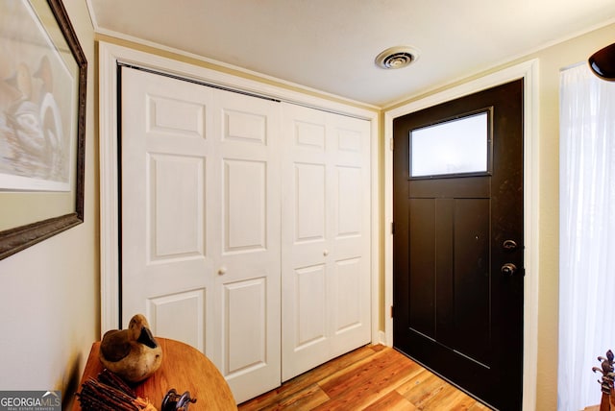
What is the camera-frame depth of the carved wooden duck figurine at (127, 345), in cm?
80.1
